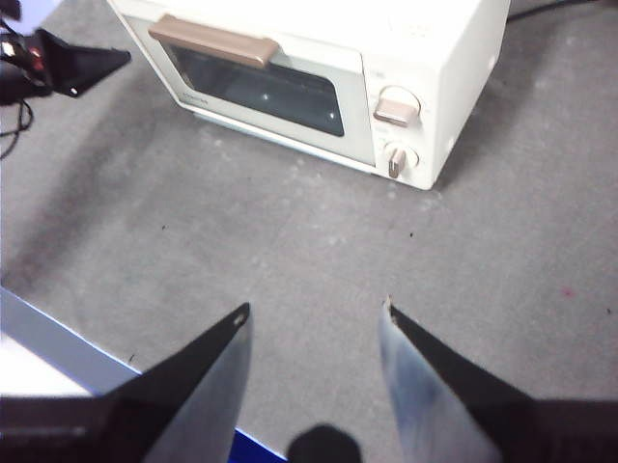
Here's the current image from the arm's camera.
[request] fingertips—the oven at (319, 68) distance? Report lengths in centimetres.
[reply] 30.2
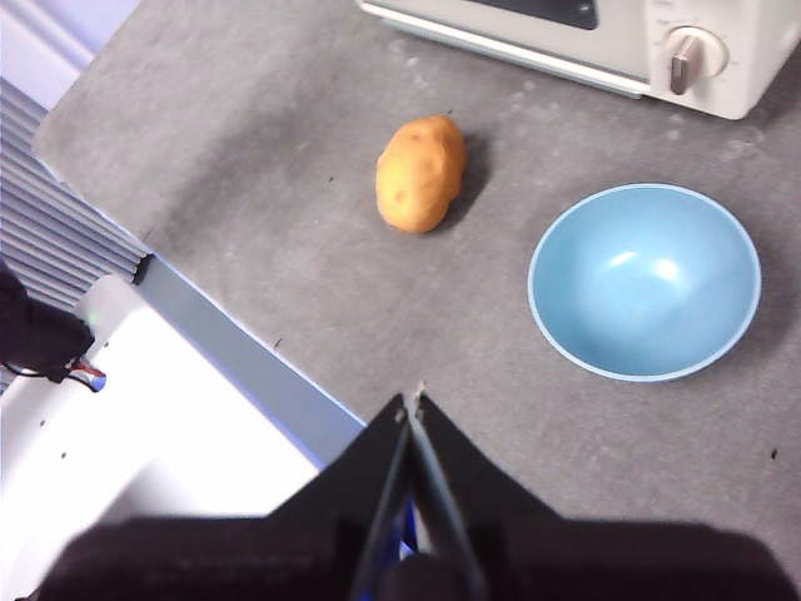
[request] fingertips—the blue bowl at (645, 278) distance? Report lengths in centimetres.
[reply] 28.6
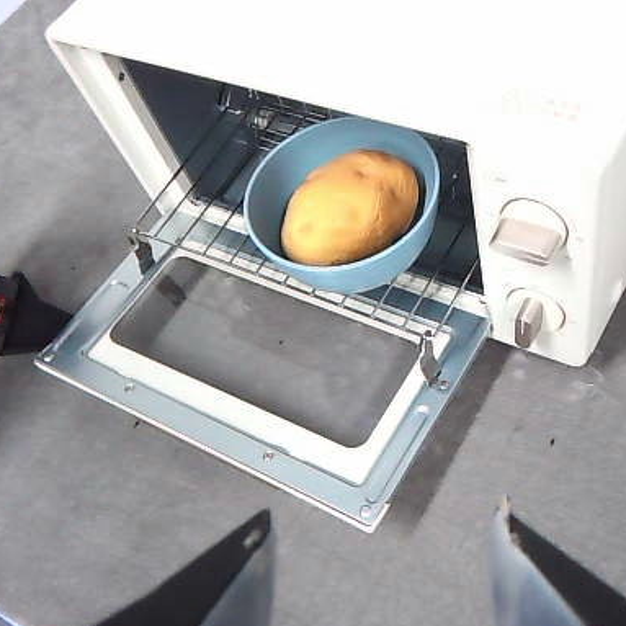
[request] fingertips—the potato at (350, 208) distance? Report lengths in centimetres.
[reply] 31.6
